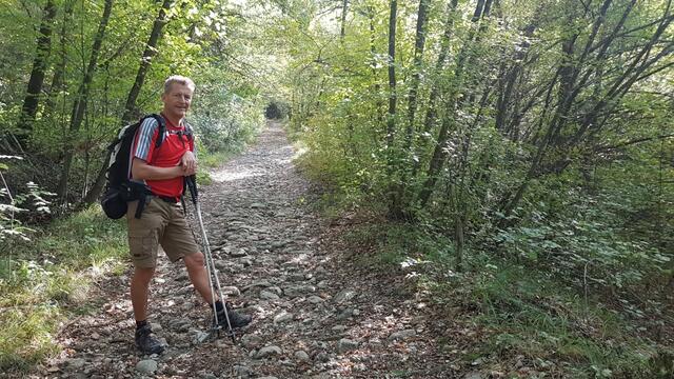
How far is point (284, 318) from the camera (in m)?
5.020
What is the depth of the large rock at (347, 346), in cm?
428.9
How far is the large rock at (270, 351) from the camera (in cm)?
425.0
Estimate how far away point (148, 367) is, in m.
3.984
